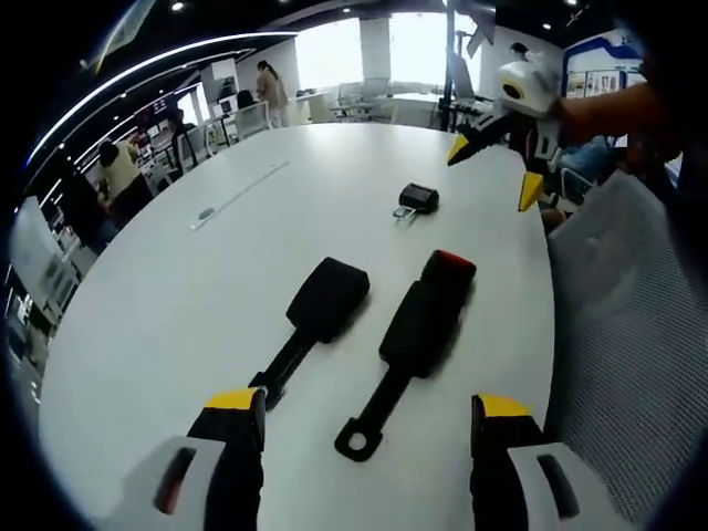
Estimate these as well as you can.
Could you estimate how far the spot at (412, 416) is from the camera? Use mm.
around 165 mm
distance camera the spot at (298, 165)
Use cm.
around 48.3 cm
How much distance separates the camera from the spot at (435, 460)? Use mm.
around 139 mm
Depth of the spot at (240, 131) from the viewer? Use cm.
around 211.9 cm
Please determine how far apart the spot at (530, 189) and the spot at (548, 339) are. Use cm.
around 16.4 cm
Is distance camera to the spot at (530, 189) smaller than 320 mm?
yes
